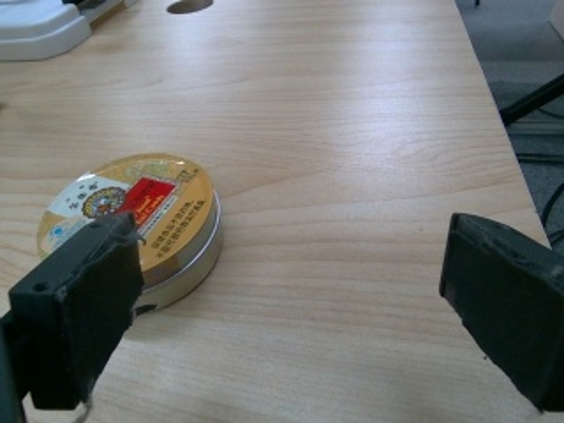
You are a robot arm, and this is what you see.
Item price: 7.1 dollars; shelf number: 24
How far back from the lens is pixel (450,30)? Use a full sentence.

The distance from the camera to pixel (450,30) is 28.7 centimetres.

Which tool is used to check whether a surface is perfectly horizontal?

A spirit level

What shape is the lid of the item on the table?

The lid is round.

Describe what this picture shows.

A round metal tin with a gold, white and red lid sits on a light wooden table, with two dark gripper fingers at the sides of the view.

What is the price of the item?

The price is 7.1 dollars.

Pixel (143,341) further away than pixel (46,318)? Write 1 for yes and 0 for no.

1

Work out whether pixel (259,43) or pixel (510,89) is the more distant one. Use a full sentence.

Comparing how far pixel (259,43) and pixel (510,89) are from the camera, the farther is pixel (510,89).

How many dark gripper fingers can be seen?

There are two dark gripper fingers.

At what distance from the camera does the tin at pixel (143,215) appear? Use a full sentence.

The tin at pixel (143,215) sits 14.1 centimetres from the camera.

